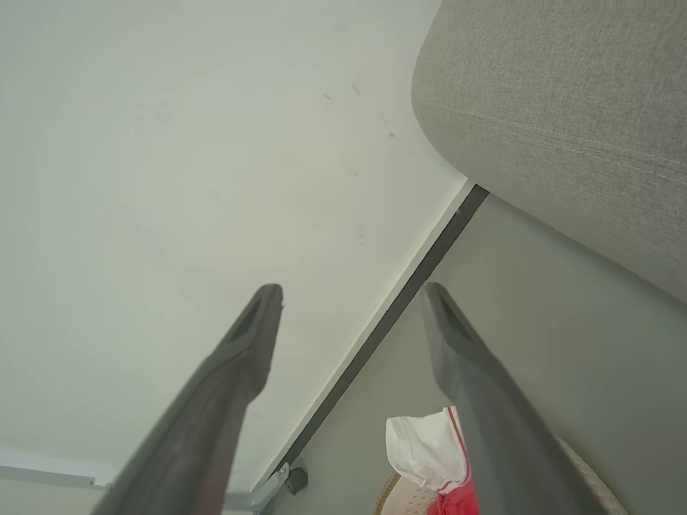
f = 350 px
Question: What distance separates point <602, 120> from the camera?
Answer: 200 millimetres

Question: Out of point <84, 61> and point <656, 466>, which is closer in?
Answer: point <656, 466>

Question: I'd like the distance from the camera to point <33, 187>.
Answer: 593 millimetres

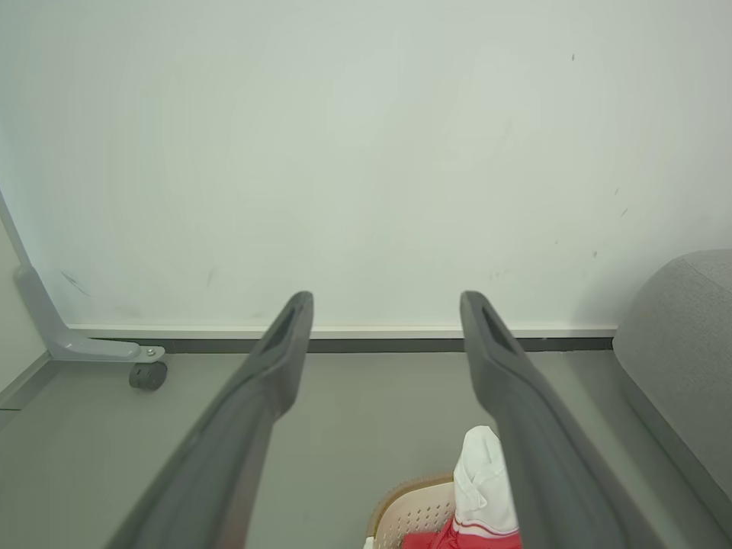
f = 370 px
Question: What distance separates point <640, 54> from the camera?
Answer: 565 millimetres

Question: Out of point <372, 194> and point <541, 393>, which is closer in?
Answer: point <541, 393>

Question: I'd like the distance from the camera to point <695, 379>.
Answer: 502 millimetres

